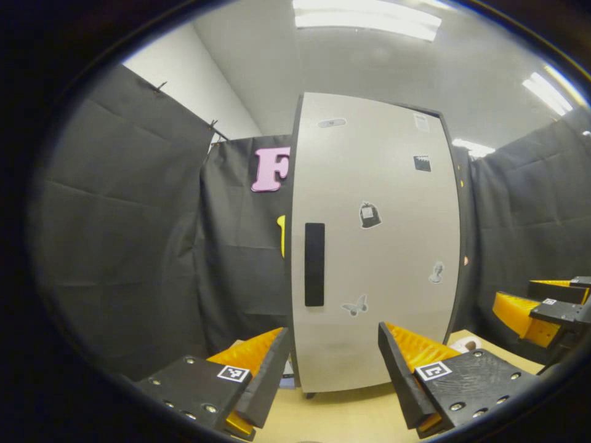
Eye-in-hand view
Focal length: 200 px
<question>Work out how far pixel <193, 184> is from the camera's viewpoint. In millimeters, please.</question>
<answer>It's 1115 mm away.</answer>
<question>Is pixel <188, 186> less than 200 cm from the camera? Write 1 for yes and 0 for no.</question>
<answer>1</answer>
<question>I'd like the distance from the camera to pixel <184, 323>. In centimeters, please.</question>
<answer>83.7 cm from the camera.</answer>
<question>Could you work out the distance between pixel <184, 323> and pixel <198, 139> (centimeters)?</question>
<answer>Roughly 129.5 cm in a straight line.</answer>
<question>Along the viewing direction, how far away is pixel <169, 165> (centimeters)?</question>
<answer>Roughly 91.8 cm.</answer>
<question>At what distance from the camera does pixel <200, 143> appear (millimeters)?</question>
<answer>Maybe 1160 mm.</answer>
